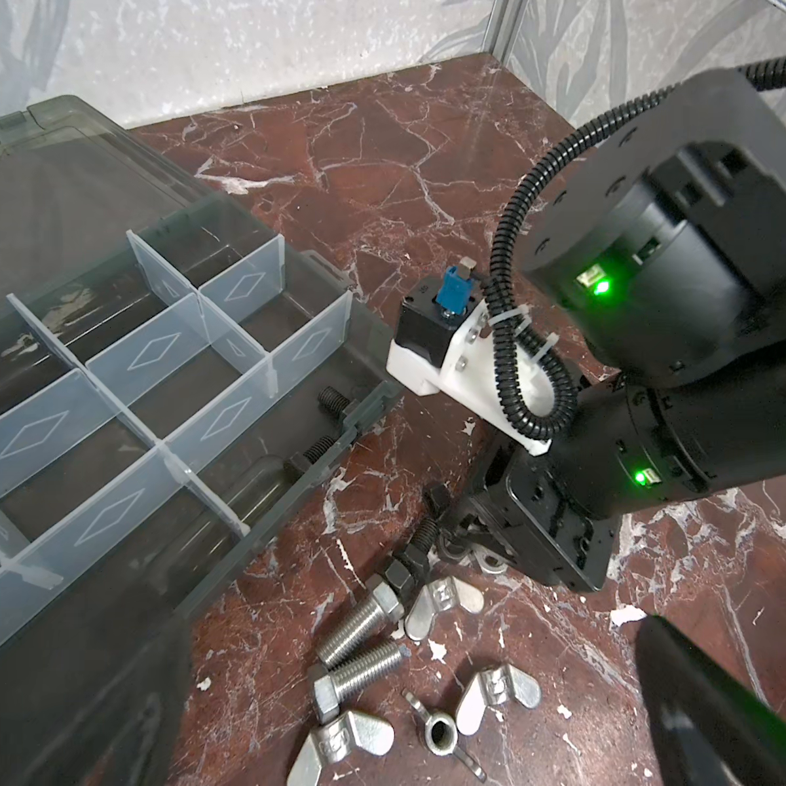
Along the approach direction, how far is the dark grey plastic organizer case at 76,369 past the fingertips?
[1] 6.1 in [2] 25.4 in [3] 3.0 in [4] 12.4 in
1

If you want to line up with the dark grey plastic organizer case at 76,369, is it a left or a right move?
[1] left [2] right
1

